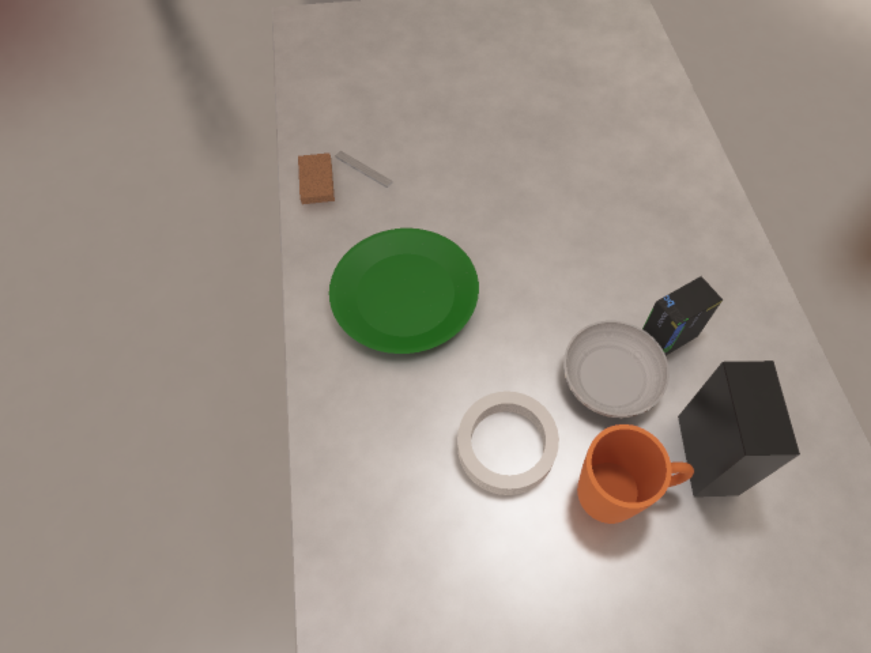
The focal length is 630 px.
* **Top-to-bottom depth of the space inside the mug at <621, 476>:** 0.08 meters
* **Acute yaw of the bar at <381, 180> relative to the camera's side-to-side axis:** 37°
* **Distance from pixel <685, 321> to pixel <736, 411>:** 0.13 meters
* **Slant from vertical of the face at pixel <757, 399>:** 90°
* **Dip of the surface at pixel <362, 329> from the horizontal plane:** 29°
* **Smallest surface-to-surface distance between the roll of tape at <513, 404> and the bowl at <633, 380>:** 0.03 meters
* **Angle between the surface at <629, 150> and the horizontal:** 0°
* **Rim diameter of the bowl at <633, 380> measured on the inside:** 0.11 meters
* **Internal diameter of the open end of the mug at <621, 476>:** 0.07 meters
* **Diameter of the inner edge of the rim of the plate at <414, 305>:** 0.16 meters
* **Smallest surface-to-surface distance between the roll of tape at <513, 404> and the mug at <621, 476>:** 0.03 meters
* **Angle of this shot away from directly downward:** 29°
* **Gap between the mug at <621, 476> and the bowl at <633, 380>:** 0.04 meters
